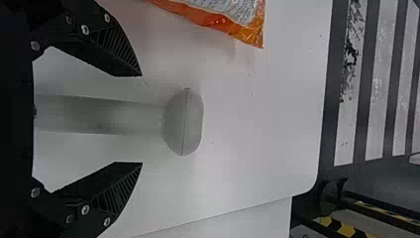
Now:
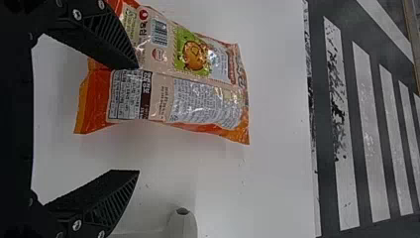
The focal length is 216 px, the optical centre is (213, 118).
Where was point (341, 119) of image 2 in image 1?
[353, 59]
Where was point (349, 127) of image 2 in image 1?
[360, 68]
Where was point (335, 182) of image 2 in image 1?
[336, 123]
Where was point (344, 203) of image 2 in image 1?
[341, 142]
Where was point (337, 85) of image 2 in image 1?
[356, 20]
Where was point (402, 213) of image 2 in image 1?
[394, 154]
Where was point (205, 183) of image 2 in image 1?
[210, 88]
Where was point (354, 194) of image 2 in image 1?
[352, 135]
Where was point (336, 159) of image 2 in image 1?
[341, 100]
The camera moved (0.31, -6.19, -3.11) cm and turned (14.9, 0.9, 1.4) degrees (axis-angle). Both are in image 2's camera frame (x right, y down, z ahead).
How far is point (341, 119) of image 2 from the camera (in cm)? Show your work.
Same point in image 1: (353, 59)
Lens distortion: small
With the camera's turn undone = (353, 59) rotated by (-14.9, -0.9, -1.4) degrees = (342, 114)
Shift in y = 114 - 119 = -5 px, too small to triangulate
Depth by eye ≈ 229.2 cm
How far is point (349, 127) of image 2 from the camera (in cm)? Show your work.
Same point in image 1: (360, 68)
Lens distortion: small
With the camera's turn undone = (360, 68) rotated by (-14.9, -0.9, -1.4) degrees = (351, 122)
Shift in y = 122 - 127 = -5 px, too small to triangulate
Depth by eye ≈ 236.8 cm
